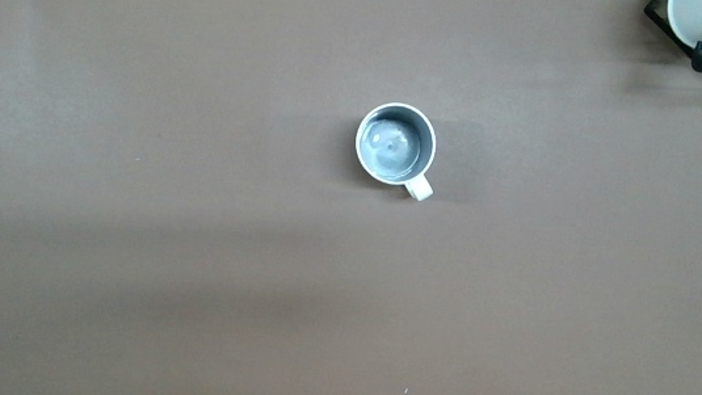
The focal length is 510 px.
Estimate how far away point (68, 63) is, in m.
0.594
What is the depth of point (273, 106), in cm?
60.4
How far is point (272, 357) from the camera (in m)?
0.642
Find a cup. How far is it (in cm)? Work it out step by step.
Location: (396, 137)
Edge pixels: (393, 184), (398, 102)
Size in the image = √((398 − 393)² + (184 − 102)²) = 82 px
Physical size ≈ 9.1 cm
Depth = focal length × physical size ÷ size in the image = 510 × 9.1 ÷ 82 = 56.6 cm
